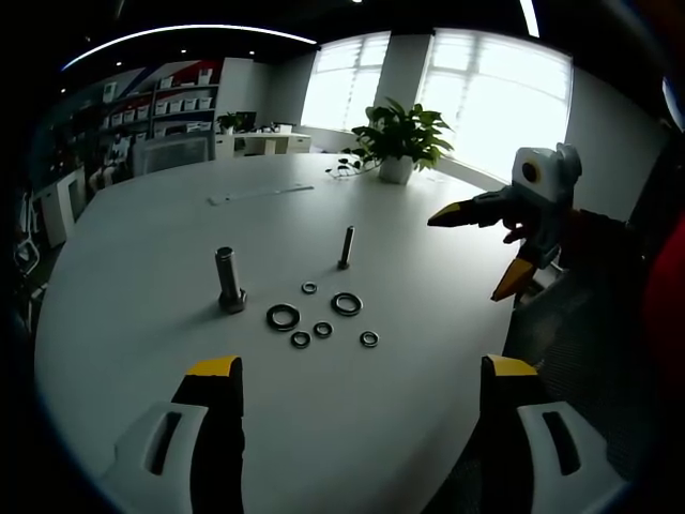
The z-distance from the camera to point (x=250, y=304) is 227 millimetres.
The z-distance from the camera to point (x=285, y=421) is 135 millimetres.
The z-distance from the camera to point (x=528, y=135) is 1741 millimetres.
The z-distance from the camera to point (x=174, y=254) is 263 millimetres.
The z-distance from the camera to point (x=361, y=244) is 390 millimetres.
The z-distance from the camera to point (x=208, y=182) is 557 millimetres.
